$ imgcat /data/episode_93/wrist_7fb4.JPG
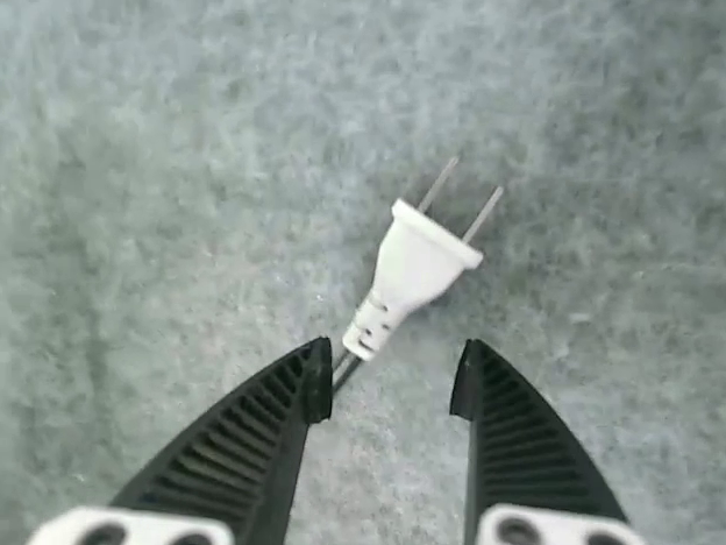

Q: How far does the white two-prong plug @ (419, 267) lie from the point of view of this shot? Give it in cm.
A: Approximately 12.3 centimetres.
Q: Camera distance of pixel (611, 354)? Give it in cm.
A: Approximately 13.0 centimetres.
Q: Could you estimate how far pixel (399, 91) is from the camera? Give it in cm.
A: Approximately 13.0 centimetres.
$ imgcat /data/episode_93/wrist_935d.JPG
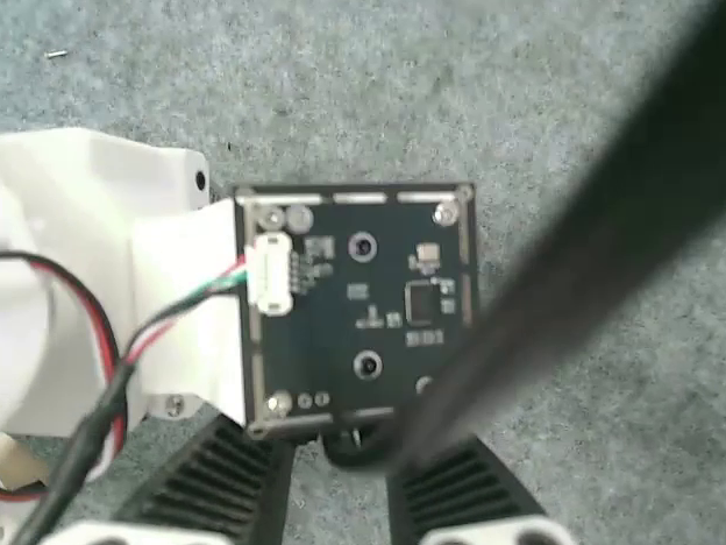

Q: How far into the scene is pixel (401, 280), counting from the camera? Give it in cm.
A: Approximately 10.1 centimetres.
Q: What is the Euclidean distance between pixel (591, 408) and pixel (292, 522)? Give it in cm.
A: Approximately 13.5 centimetres.
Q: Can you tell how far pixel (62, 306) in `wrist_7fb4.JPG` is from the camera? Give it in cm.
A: Approximately 15.3 centimetres.
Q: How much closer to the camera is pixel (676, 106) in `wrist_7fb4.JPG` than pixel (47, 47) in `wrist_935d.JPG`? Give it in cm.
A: 11.1 centimetres.
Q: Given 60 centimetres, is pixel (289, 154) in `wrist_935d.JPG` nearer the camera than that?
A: Yes.
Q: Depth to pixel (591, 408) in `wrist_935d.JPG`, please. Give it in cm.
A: Approximately 21.9 centimetres.
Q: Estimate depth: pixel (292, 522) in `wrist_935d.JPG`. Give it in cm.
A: Approximately 22.3 centimetres.
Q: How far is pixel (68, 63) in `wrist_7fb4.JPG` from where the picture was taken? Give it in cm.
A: Approximately 14.3 centimetres.
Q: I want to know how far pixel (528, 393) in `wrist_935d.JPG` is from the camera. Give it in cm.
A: Approximately 22.1 centimetres.
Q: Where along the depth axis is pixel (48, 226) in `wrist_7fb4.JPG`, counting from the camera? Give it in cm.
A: Approximately 15.0 centimetres.
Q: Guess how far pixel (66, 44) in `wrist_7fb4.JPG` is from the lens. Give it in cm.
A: Approximately 14.2 centimetres.
